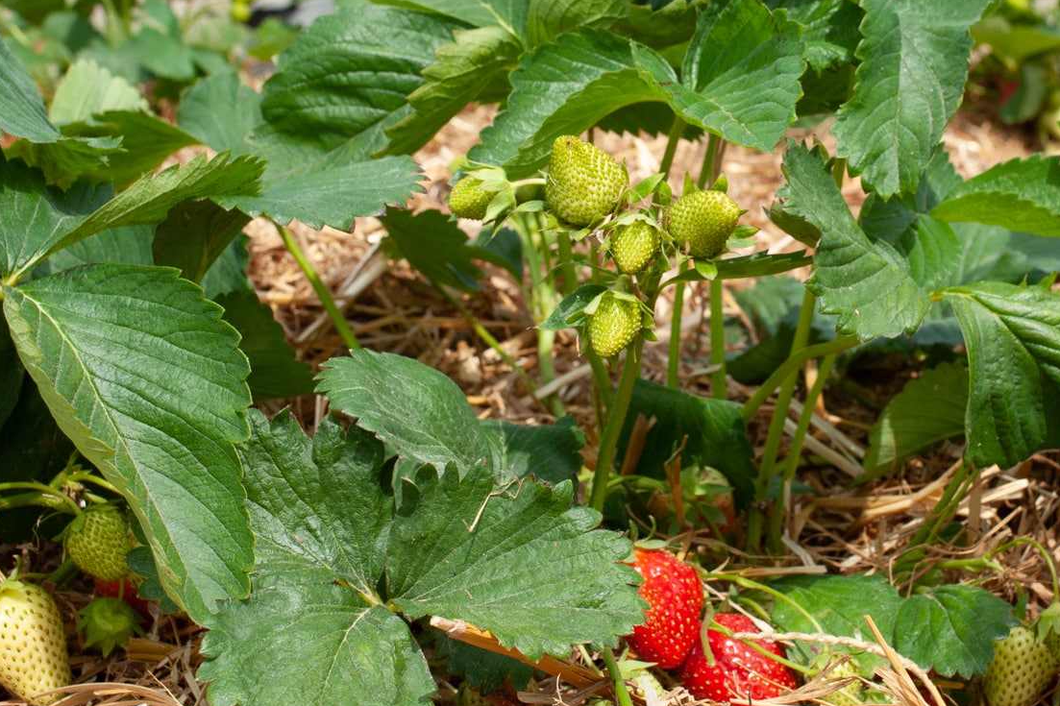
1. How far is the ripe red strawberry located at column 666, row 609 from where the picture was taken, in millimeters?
485 millimeters
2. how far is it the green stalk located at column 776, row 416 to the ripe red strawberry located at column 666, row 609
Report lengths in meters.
0.087 meters
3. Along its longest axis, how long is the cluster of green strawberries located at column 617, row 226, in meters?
0.068 meters
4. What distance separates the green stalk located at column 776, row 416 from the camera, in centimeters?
55.1 centimeters
